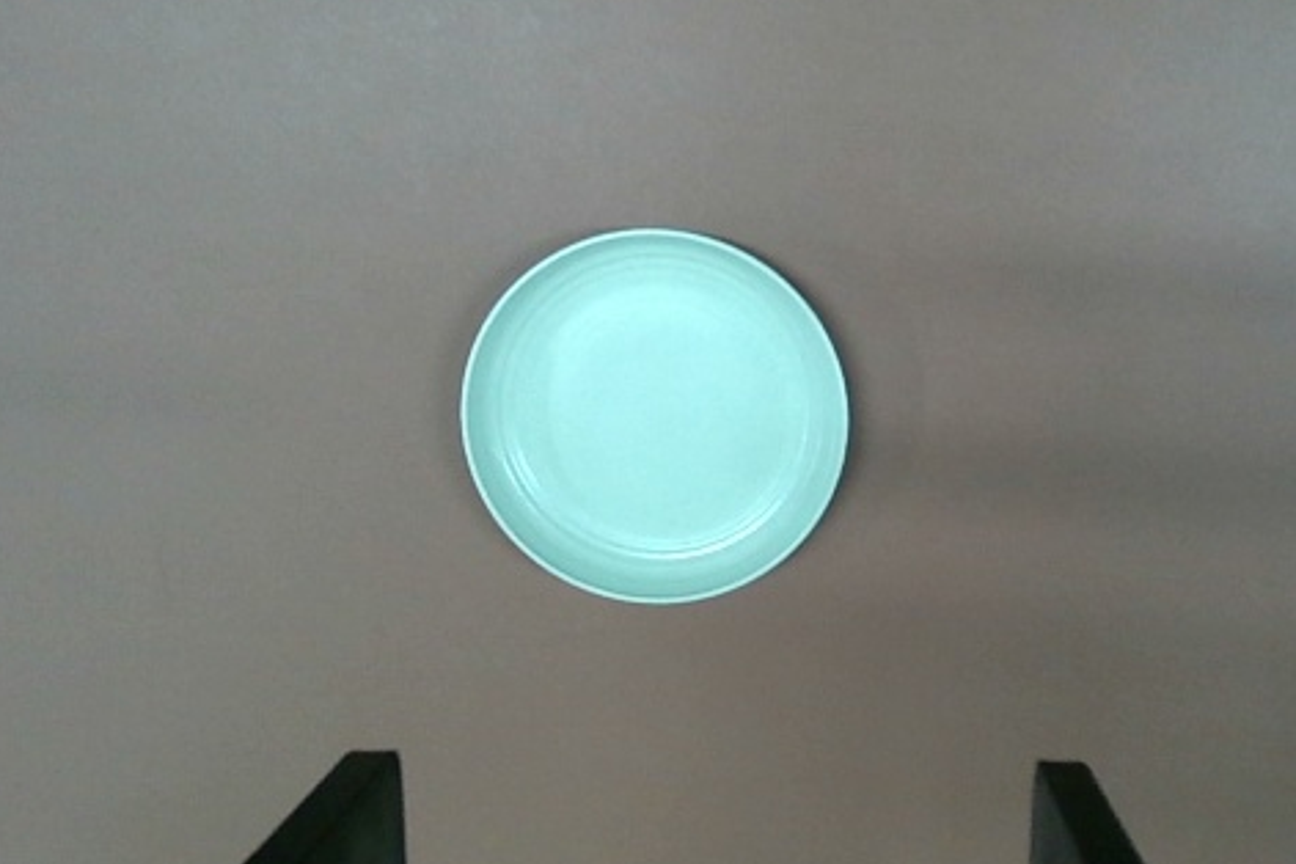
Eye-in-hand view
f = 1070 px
**Question:** How far into the scene is the mint green plate at (653, 392), counting from the camera in m?
**Answer:** 0.567 m

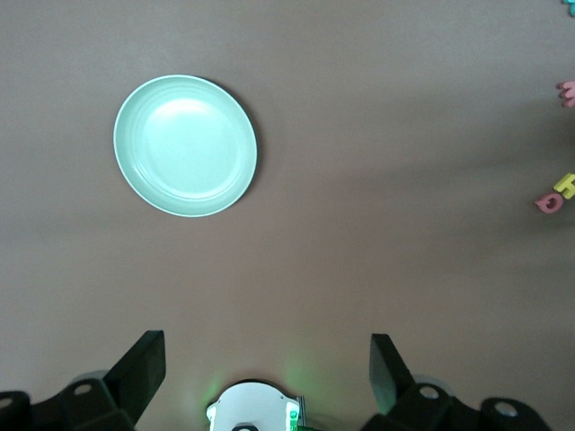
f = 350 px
**Question:** How far into the scene is the mint green plate at (184, 136), counting from the camera in m?
**Answer:** 0.499 m

